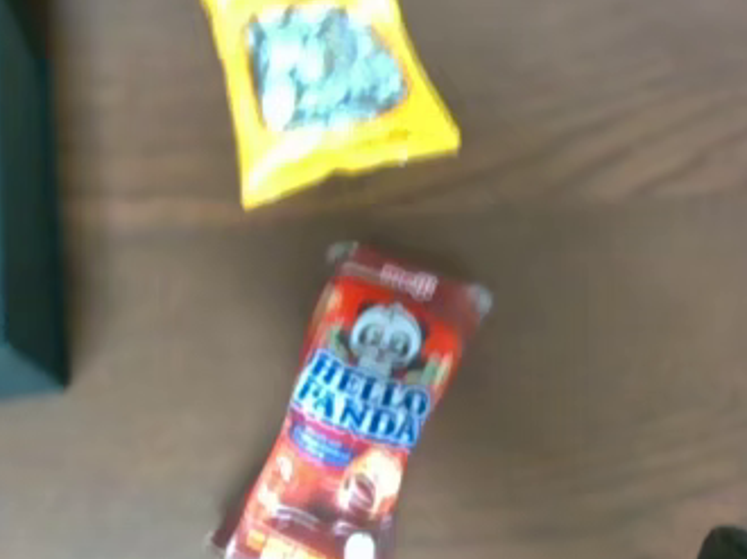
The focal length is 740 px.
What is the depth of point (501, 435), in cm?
34.8
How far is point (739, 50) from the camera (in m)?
0.426
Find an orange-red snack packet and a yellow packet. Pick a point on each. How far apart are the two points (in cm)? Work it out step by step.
Orange-red snack packet: at (397, 313), depth ~ 31.2 cm
Yellow packet: at (338, 107), depth ~ 36.5 cm
Gap in the image plane ~ 10.6 cm
Depth gap = 36.5 - 31.2 = 5.3 cm
Straight-line distance = sqrt(gap in the image plane**2 + depth gap**2) = sqrt(10.6**2 + 5.3**2) = 11.9 cm
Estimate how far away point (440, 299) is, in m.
0.315
